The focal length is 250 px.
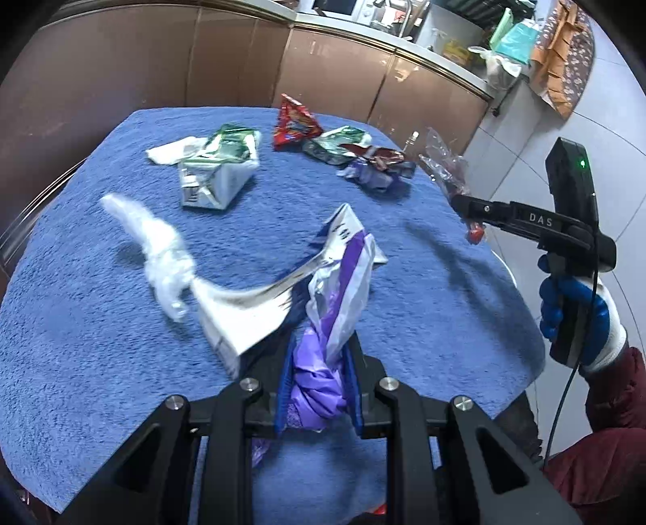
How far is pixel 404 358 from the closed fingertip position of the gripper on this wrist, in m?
0.076

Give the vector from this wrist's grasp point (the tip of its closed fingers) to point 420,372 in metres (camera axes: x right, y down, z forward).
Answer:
(0.073, 0.038, 0.029)

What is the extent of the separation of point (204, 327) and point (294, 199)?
6.53 inches

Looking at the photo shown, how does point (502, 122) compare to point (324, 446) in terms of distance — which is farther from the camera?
point (502, 122)

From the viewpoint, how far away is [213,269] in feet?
0.562

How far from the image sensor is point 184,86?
1.397ft

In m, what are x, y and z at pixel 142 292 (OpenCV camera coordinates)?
(-0.125, 0.014, 0.142)

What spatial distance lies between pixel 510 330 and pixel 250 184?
0.336m

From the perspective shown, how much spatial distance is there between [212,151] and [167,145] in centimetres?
8.9

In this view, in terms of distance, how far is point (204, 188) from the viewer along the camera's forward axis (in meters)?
0.191

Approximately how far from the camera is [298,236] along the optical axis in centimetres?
21.7

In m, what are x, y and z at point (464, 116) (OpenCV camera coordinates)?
(0.612, -0.660, 0.768)

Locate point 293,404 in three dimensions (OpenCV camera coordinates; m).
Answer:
(-0.011, 0.055, 0.092)

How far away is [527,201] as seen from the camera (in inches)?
23.28

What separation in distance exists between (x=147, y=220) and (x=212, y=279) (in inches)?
2.57

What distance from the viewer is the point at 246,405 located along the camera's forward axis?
0.068 m

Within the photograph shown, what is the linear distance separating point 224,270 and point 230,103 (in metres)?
0.791

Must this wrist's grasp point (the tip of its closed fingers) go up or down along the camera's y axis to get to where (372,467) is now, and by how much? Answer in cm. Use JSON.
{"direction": "down", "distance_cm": 8.2}

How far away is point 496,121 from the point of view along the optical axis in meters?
0.636

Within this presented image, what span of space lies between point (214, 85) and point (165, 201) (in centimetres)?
60.6

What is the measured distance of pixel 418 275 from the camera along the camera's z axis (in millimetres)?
226

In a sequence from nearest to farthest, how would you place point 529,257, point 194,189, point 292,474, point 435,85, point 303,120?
point 292,474 < point 194,189 < point 303,120 < point 529,257 < point 435,85

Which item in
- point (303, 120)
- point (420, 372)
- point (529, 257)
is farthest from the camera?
point (529, 257)

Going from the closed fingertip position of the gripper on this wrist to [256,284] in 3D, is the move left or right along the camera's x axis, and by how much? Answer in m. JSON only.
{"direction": "left", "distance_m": 0.045}

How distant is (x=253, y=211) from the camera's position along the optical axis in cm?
22.3

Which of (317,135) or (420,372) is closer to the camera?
(420,372)

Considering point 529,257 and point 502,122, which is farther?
point 502,122
